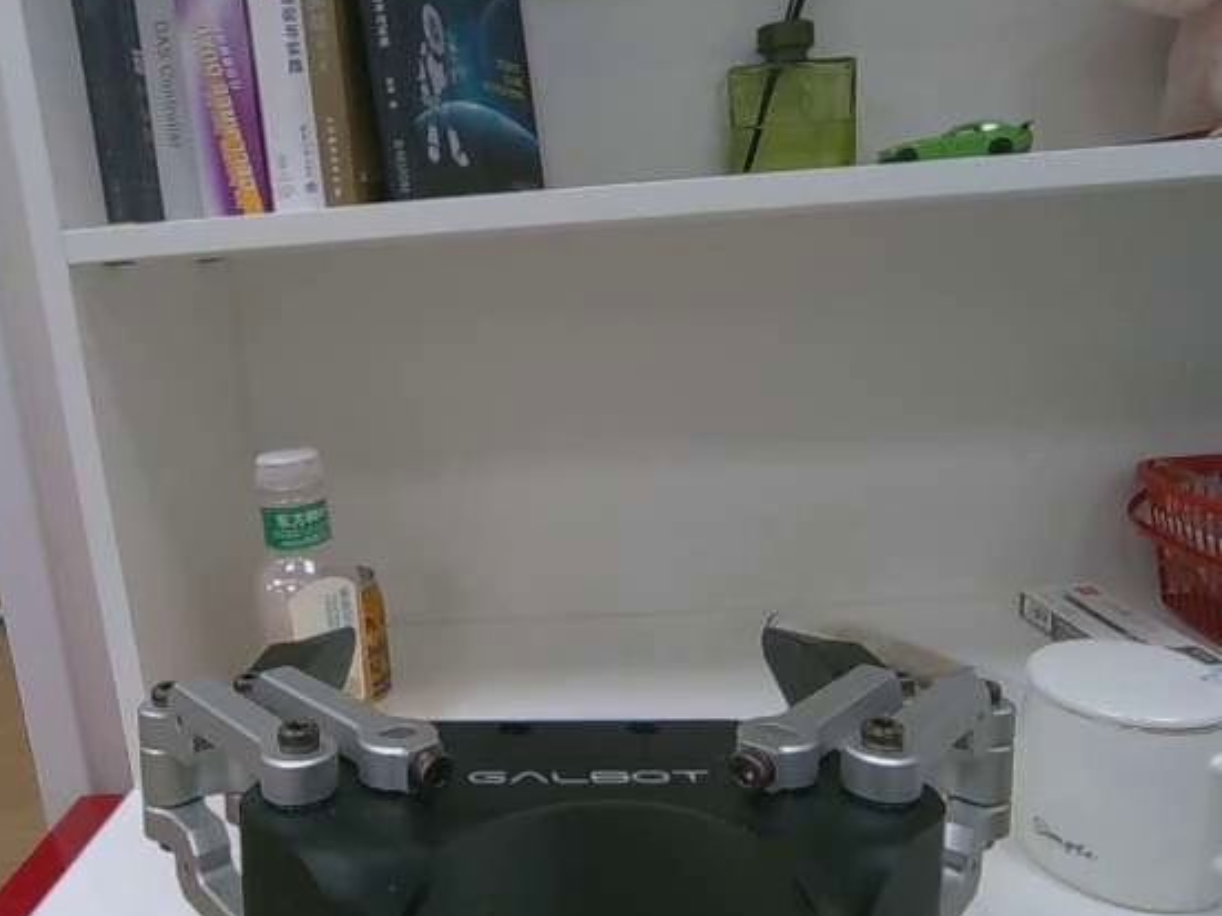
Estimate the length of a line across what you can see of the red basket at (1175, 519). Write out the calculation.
True size ≈ 12.2 cm
Edge pixels: (1175, 457), (1175, 611)
Size in the image = 611 - 457 = 154 px
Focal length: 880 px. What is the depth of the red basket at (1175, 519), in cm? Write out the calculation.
Distance from the camera = focal length * true size / size in the image = 880 * 12.2 / 154 = 69.7 cm
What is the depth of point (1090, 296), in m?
0.678
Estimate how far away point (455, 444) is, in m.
0.737
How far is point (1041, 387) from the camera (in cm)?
69.6
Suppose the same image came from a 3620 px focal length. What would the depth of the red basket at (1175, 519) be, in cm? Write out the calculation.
Distance from the camera = focal length * true size / size in the image = 3620 * 12.2 / 154 = 286.8 cm
